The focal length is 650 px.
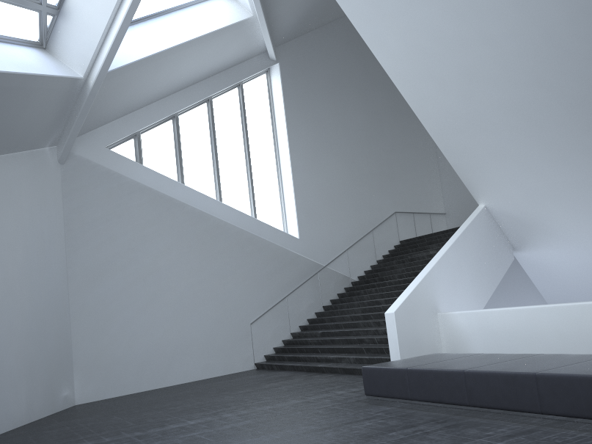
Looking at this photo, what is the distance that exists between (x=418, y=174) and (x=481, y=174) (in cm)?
976

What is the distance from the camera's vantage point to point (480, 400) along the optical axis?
25.4 feet

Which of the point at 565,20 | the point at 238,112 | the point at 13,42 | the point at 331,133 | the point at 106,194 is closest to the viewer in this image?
the point at 565,20

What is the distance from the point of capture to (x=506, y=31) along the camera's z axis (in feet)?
36.5

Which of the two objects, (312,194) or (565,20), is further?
(312,194)

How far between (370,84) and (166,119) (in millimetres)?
9225

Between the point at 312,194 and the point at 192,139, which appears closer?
the point at 192,139

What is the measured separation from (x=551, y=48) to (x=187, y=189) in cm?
1046

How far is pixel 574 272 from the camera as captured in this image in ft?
58.3

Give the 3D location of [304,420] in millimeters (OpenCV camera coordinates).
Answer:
(117, 2794, 9234)

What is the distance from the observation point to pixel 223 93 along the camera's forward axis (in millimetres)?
20238

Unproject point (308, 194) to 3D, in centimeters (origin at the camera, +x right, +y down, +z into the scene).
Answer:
(41, -89, 2127)

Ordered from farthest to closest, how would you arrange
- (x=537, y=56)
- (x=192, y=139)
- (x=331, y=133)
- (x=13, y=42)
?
(x=331, y=133) → (x=192, y=139) → (x=13, y=42) → (x=537, y=56)

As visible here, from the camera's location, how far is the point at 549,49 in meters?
10.9

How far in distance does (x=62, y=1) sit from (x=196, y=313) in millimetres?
8360

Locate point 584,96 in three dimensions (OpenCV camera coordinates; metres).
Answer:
(5.13, -2.23, 11.34)

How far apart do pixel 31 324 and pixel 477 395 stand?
9.29 meters

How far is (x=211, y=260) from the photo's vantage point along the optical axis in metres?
18.2

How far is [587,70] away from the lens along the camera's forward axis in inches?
423

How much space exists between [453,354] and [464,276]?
5.93 metres

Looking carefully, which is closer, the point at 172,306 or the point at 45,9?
the point at 45,9

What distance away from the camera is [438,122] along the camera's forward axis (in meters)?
15.2

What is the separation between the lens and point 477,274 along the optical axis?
53.4ft
